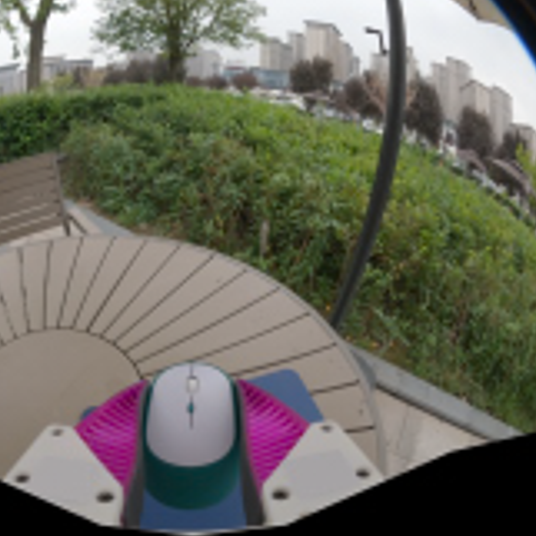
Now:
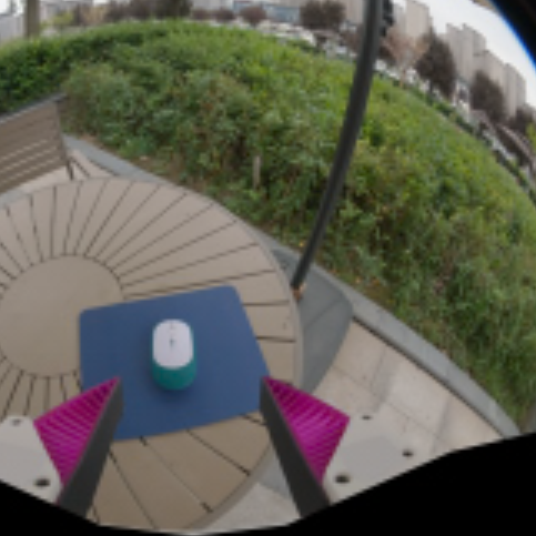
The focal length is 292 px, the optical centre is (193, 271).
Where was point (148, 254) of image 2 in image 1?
[174, 331]
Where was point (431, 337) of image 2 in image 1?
[450, 388]
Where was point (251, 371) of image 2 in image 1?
hidden
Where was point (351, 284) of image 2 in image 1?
[369, 350]
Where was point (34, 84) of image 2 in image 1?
[34, 141]
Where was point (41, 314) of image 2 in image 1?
[27, 407]
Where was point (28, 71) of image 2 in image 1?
[28, 126]
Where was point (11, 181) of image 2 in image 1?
[1, 235]
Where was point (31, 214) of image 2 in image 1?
[19, 272]
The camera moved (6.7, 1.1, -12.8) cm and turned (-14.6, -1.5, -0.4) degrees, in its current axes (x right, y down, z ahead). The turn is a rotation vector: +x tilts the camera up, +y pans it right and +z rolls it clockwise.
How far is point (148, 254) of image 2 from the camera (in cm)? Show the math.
Same point in image 1: (174, 331)
Lens distortion: small
With the camera's turn undone = (174, 331) rotated by (14.6, 1.5, 0.4) degrees = (182, 256)
Disparity in x = 182 - 148 = 34 px
Pixels from centre = 182 - 193 = -11 px
Depth = (focal length * move right - pixels from centre * move ahead) / disparity = (292 * 6.7 - (-11) * (-12.8)) / 34 = (1956.4 - 140.8) / 34 = 1815.6 / 34 = 53.4 cm
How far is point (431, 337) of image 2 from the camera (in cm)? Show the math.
Same point in image 1: (450, 388)
Lens distortion: too large to triangulate
Estimated depth ≈ 116.9 cm
